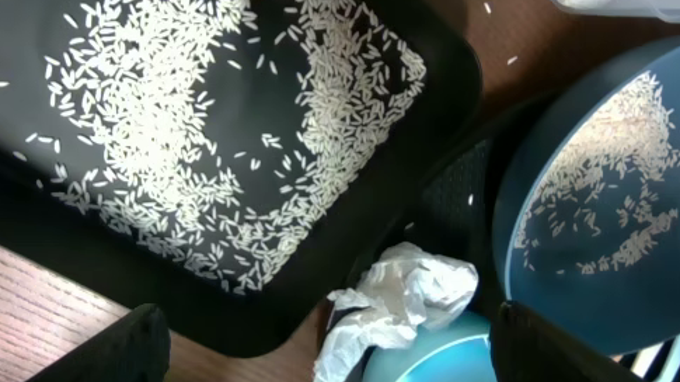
the crumpled white tissue @ <398, 298> left or right of hand: Right.
left or right from the gripper to the shallow black tray @ <442, 66>: Right.
the large blue dish @ <609, 221> fingertip range: 26.4 cm.
forward reach from fingertips to the crumpled white tissue @ <398, 298>: 11.5 cm.
